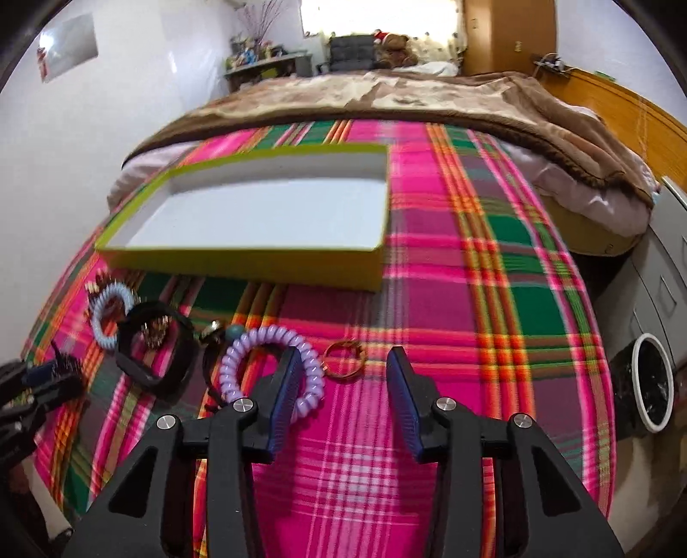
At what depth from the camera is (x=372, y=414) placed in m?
0.110

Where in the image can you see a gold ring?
(344, 360)

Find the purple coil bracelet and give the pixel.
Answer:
(266, 364)

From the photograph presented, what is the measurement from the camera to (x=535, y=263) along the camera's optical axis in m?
0.156

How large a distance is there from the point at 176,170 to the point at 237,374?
28.8 centimetres

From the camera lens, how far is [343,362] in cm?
12.9

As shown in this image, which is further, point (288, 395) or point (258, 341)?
point (258, 341)

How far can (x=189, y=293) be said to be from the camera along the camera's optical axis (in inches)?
6.63

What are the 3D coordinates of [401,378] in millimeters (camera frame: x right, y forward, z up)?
(22, 92, -33)

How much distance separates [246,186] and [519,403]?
29.5cm

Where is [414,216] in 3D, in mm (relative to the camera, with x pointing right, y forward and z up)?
(57, 195, 55)

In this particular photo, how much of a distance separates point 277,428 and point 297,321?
79 millimetres

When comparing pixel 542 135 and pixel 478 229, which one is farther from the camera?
pixel 542 135

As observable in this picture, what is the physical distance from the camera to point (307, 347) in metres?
0.130

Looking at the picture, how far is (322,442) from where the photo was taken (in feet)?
0.340

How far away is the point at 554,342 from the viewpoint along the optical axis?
0.385ft

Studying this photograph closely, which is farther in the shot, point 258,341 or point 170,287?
point 170,287

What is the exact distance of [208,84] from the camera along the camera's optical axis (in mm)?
1523

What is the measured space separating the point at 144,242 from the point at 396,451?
11.27 inches
